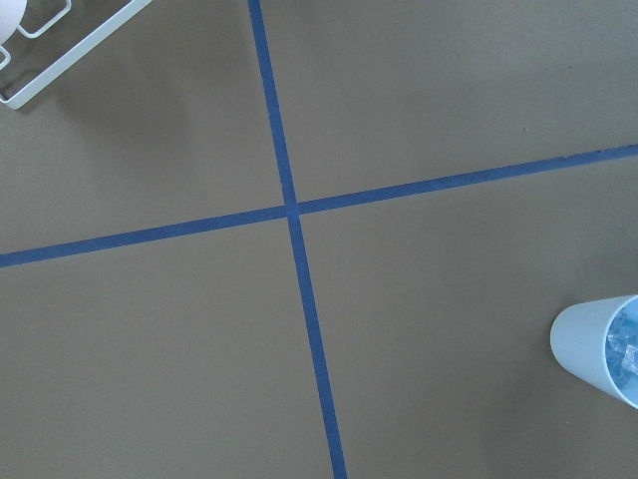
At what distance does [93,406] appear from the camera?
1.152 ft

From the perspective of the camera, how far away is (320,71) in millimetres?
385

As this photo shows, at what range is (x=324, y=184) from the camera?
0.377 m

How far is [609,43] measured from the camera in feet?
1.317

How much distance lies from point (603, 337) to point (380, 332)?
0.499 ft

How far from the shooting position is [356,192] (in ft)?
1.238

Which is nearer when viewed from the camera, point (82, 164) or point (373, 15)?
point (82, 164)

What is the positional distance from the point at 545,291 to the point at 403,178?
14.9cm

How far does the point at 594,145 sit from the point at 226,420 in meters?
0.376

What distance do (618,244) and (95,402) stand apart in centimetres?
43.7

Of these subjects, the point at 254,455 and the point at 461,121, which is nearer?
the point at 254,455

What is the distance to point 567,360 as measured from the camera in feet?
1.145

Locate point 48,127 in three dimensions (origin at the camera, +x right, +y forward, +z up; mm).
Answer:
(-216, 369, 92)

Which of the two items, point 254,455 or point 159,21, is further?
point 159,21

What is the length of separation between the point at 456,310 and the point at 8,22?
373mm

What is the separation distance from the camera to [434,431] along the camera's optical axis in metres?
0.364

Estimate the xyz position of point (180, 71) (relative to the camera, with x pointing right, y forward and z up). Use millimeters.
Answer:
(-113, 379, 140)

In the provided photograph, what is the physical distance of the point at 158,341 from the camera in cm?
35.8

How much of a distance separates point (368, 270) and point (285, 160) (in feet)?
0.367

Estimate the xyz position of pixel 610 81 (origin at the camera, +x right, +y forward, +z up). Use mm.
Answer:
(251, 398, 139)

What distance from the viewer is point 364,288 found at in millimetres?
371
